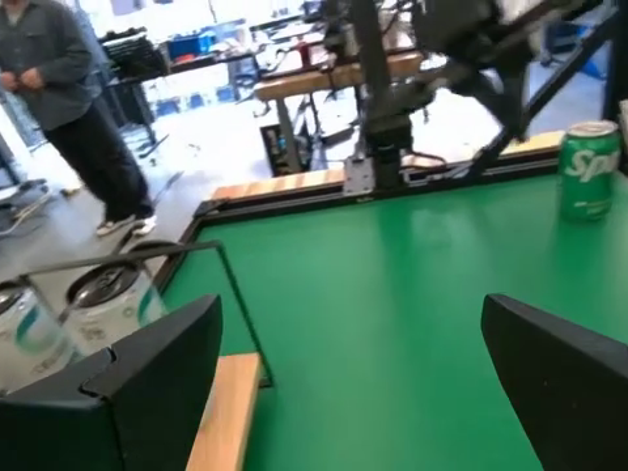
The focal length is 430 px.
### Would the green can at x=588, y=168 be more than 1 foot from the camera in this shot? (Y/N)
Y

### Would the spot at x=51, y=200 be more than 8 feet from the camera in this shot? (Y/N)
Y

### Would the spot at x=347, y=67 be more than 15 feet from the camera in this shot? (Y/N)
N

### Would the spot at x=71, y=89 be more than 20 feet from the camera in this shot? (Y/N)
N

